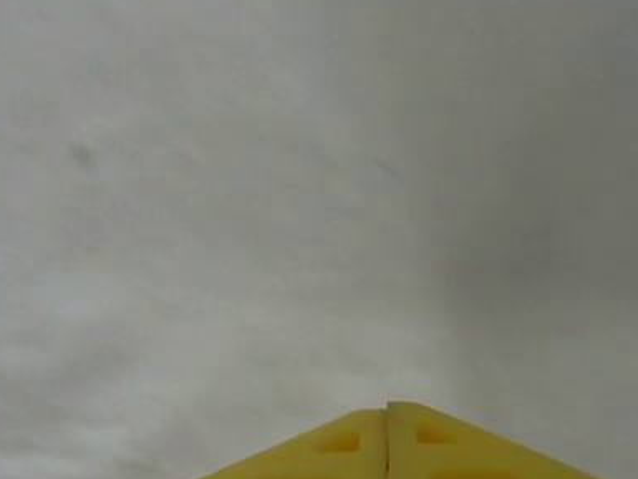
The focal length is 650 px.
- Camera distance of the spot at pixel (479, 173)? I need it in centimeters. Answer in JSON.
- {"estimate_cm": 11.7}
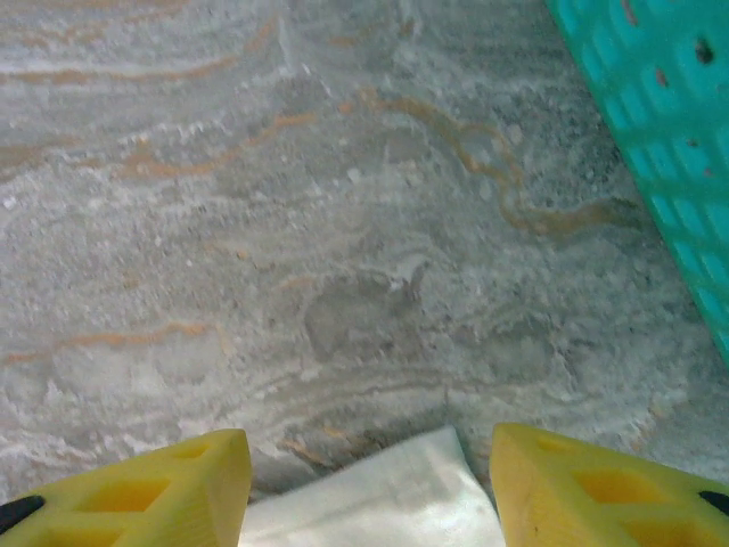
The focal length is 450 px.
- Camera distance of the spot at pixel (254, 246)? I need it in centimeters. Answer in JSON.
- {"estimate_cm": 11.7}
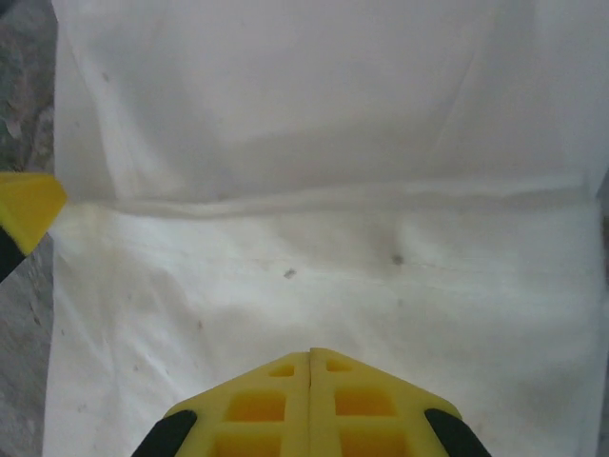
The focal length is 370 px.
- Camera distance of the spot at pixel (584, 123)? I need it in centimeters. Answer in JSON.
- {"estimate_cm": 10.4}
